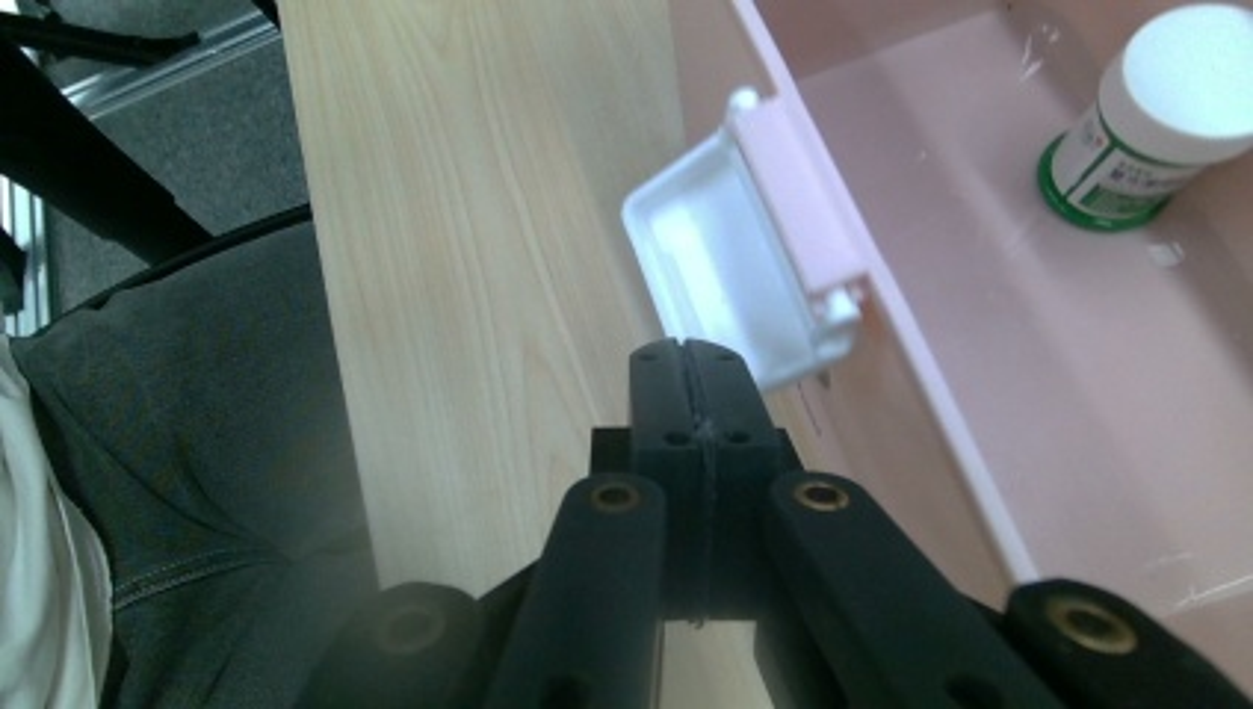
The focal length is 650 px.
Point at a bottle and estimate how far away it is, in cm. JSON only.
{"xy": [1151, 122], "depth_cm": 16.4}
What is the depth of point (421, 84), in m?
0.274
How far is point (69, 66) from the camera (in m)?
1.261
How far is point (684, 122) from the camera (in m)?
0.244
